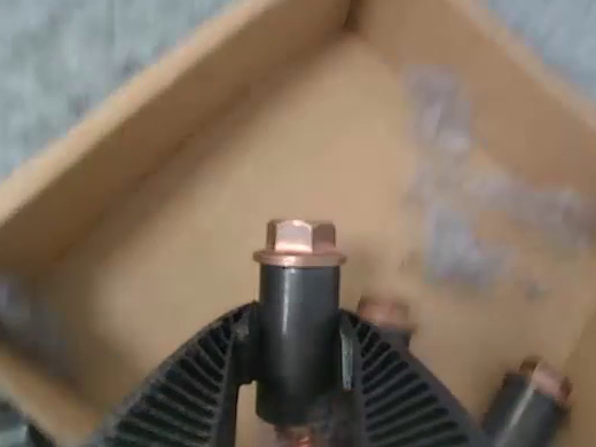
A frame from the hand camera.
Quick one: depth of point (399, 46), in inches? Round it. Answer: 9 in.
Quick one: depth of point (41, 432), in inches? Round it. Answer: 6 in.
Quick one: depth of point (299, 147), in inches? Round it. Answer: 8 in.
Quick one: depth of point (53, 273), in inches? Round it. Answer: 7 in.
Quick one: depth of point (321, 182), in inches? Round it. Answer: 8 in.
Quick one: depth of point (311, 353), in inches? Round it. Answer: 4 in.
